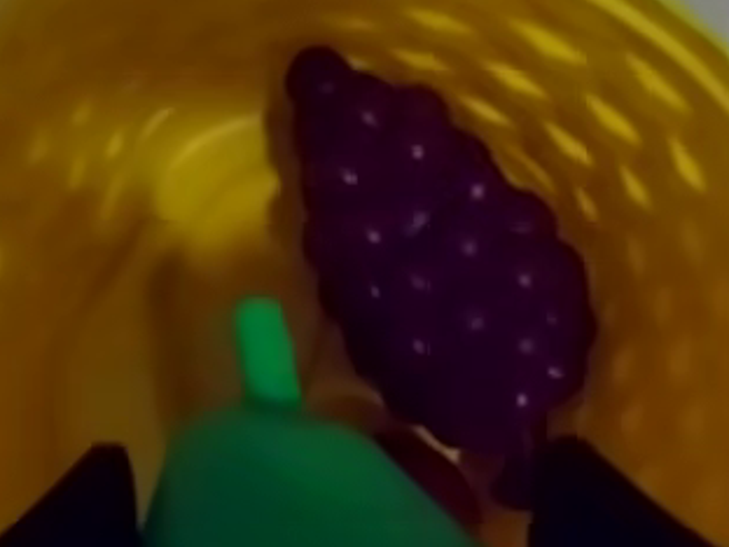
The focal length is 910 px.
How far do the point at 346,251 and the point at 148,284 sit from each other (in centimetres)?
6.8

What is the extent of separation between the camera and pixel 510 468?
255 millimetres

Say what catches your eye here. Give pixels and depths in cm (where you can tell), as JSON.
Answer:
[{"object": "pear", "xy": [290, 522]}, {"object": "basket", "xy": [653, 80], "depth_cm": 22.0}]

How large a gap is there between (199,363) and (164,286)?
0.087ft

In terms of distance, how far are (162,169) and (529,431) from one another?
0.137 meters

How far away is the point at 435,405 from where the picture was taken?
250 mm

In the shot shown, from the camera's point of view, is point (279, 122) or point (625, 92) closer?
point (625, 92)

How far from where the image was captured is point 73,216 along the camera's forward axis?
254 millimetres

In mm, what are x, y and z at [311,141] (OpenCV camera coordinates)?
(-15, -38, 261)

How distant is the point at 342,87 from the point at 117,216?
3.11 inches

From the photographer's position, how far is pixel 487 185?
26.3cm

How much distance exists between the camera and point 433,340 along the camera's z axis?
25.0 centimetres

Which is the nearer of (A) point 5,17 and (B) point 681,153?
(A) point 5,17

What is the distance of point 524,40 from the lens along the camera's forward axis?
0.773 ft

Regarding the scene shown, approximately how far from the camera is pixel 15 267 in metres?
0.228

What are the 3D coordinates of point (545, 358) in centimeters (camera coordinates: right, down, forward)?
(5.2, 2.5, 25.5)

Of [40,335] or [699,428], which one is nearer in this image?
[699,428]

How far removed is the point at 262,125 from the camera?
28.4cm
